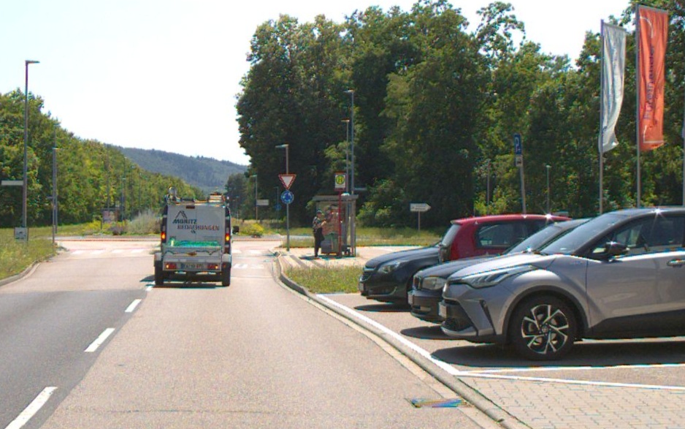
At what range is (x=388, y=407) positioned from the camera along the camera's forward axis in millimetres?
10071

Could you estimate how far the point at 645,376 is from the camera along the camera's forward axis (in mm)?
11426

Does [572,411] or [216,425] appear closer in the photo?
[216,425]

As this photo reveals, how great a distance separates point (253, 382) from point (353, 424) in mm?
2411

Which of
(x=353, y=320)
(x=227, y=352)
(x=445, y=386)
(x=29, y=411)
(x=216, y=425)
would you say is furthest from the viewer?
(x=353, y=320)

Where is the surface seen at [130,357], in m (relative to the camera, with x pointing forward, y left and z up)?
(13.37, 2.43, -1.56)

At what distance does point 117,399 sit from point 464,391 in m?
3.17

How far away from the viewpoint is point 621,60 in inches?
1554

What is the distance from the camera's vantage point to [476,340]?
12837 mm

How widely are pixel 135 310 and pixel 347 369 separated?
27.9 feet

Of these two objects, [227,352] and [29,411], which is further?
[227,352]

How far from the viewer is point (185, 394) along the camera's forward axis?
10580 millimetres

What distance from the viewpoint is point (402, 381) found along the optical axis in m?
11.7

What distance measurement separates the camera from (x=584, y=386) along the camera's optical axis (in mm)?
10844

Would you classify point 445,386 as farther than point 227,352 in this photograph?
No

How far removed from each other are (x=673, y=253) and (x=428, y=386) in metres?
3.30

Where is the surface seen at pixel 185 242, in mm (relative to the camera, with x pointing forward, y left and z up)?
(30120, 4020, -672)

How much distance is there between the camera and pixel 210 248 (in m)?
28.6

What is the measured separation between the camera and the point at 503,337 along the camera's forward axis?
41.6ft

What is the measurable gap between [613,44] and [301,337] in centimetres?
2577

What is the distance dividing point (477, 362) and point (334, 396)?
2.60 metres

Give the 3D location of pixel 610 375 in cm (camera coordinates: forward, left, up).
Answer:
(1154, -254, -146)

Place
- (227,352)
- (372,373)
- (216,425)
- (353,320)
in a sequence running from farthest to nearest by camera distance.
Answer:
(353,320), (227,352), (372,373), (216,425)
